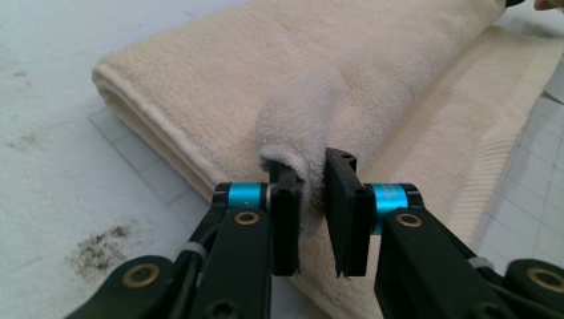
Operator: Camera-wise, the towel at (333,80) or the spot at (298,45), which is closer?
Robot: The towel at (333,80).
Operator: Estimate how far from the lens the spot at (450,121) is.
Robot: 7.7 in.
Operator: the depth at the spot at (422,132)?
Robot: 7.1 in.
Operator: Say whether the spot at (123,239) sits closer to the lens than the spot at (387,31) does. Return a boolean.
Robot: True
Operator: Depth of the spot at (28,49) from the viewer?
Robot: 7.0 in.
